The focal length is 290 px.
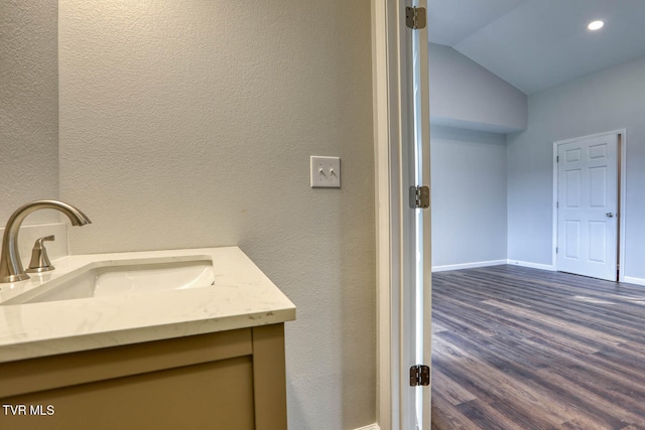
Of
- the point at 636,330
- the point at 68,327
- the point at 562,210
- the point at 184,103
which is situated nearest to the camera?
the point at 68,327

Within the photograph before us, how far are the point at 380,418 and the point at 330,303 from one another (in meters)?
0.51

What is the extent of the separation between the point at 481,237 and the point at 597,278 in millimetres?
1532

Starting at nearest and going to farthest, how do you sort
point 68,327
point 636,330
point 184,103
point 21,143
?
point 68,327
point 21,143
point 184,103
point 636,330

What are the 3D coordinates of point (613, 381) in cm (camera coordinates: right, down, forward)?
(167, 95, 167)

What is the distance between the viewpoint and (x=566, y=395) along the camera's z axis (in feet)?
5.13

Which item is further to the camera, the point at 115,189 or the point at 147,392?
the point at 115,189

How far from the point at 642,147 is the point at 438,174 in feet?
7.65

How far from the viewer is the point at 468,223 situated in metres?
4.88

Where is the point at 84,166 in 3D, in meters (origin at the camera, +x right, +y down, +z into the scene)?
(-0.75, -0.15, 0.92)

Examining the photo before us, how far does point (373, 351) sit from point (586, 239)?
4.63m

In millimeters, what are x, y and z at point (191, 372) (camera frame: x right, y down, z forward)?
(-189, 228, 423)

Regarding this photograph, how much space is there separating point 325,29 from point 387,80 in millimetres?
332

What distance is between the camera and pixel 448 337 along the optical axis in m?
2.30

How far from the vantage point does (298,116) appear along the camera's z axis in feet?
3.74

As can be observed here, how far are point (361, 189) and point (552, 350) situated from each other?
6.50 ft

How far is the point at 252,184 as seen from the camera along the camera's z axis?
109 centimetres

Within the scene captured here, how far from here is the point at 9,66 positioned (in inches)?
30.5

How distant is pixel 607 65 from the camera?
383cm

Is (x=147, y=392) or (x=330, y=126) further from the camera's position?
(x=330, y=126)

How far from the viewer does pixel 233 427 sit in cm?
44

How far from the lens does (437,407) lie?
1.50 m
